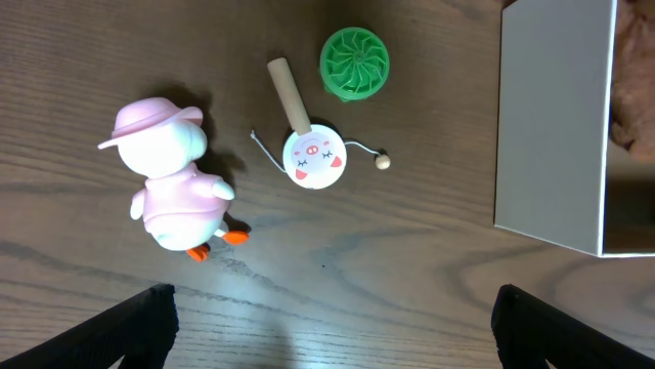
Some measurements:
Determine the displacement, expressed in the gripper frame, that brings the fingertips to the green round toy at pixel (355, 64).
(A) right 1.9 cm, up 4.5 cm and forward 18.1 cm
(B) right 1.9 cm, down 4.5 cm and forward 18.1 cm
(A) right 1.9 cm, up 4.5 cm and forward 18.1 cm
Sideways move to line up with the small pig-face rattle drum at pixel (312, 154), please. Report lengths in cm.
left 1.2 cm
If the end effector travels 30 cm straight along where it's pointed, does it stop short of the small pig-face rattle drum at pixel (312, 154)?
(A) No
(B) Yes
(A) No
